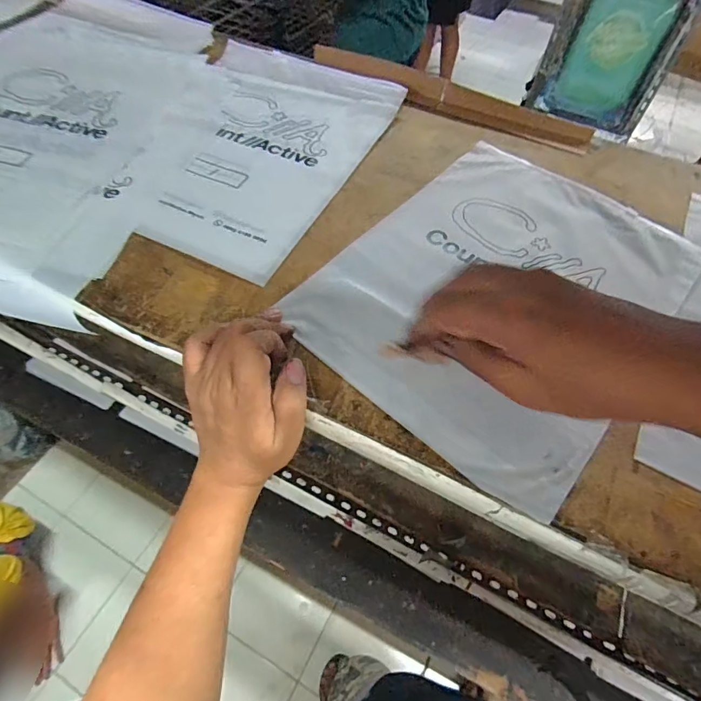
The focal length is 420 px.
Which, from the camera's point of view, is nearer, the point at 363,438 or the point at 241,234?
the point at 363,438

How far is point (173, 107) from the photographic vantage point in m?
0.54

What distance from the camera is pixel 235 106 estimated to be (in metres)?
0.54

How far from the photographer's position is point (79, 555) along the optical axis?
1.45 metres

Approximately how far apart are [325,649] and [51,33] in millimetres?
1533

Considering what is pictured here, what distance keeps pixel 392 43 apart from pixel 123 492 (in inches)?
77.07

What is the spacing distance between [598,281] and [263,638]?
53.53 inches

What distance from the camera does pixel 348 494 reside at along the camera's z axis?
62.5 cm

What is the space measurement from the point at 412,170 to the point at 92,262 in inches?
13.70

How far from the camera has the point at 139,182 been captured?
1.488ft

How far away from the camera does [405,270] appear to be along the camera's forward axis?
39.6cm

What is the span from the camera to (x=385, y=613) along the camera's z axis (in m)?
0.90

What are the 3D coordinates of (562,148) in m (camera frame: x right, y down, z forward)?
(0.257, -0.245, 0.514)

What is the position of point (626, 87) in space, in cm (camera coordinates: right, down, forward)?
(124.5, -118.9, 191.6)

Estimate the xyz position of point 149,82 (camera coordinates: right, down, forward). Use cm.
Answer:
(-26.7, -35.6, 56.5)

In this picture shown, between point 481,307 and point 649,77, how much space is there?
93.53 inches

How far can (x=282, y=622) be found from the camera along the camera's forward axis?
4.232 ft

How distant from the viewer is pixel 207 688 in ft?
0.95

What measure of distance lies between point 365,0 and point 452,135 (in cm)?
132.3

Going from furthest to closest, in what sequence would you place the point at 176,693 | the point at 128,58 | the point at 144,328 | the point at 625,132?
the point at 625,132 > the point at 128,58 > the point at 144,328 > the point at 176,693

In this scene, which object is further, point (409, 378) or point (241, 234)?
point (241, 234)

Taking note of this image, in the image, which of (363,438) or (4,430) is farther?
(4,430)

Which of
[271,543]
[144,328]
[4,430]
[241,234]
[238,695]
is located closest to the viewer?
[144,328]
